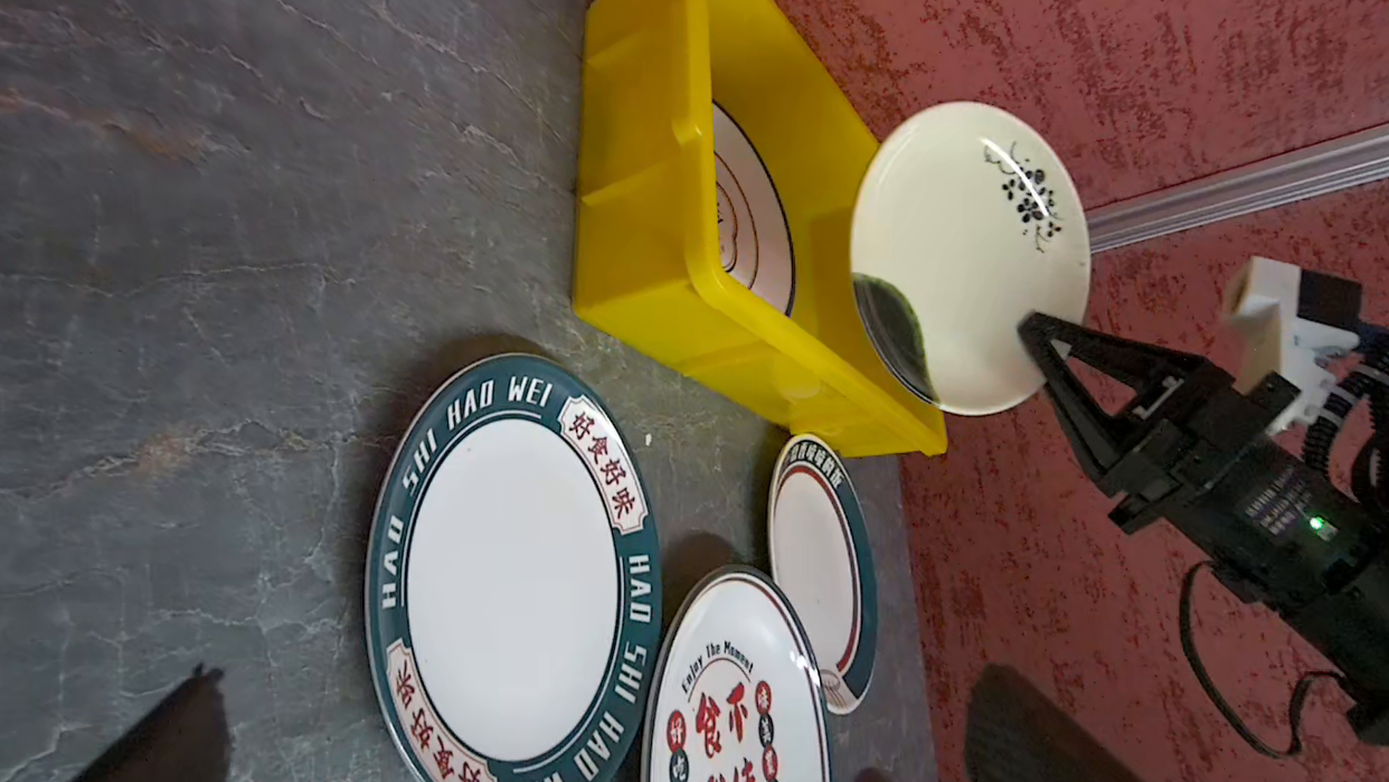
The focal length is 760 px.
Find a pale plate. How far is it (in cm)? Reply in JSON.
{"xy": [967, 214], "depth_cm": 41.2}
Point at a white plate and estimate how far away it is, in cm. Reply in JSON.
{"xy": [752, 214], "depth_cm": 56.4}
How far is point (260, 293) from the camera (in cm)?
28.0
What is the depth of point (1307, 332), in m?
0.36
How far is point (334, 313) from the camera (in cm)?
30.2
